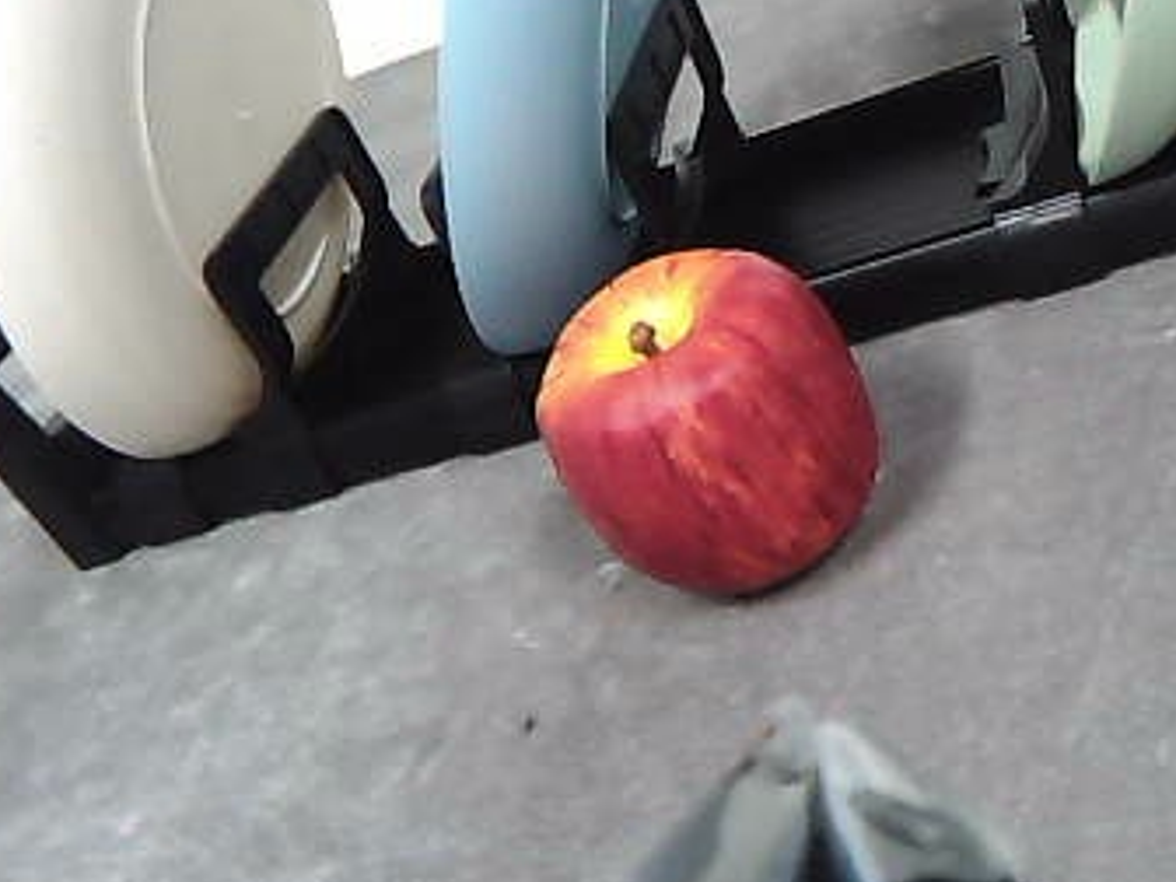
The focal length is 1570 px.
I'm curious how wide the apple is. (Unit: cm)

About 6.6 cm

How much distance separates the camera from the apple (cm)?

About 31.4 cm

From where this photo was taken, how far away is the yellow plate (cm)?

About 39.9 cm

